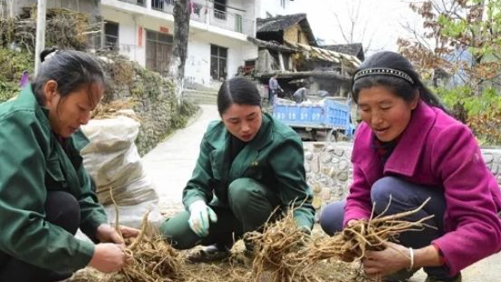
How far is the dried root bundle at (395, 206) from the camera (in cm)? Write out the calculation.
Edge pixels: (318, 221), (443, 221)
True size: about 38.9 cm
Size in the image = 443 - 318 = 125 px
Focal length: about 470 px
Depth = focal length * true size / size in the image = 470 * 38.9 / 125 = 146.3 cm
